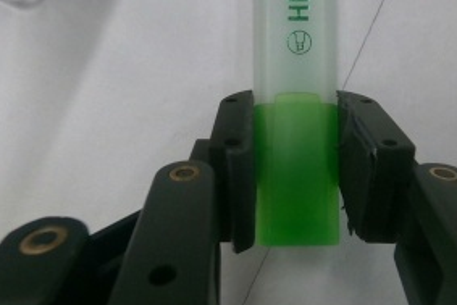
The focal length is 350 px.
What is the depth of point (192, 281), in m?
0.053
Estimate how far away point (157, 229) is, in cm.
6.2
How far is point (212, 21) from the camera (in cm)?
11.6
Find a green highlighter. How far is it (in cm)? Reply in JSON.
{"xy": [296, 112], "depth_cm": 9.0}
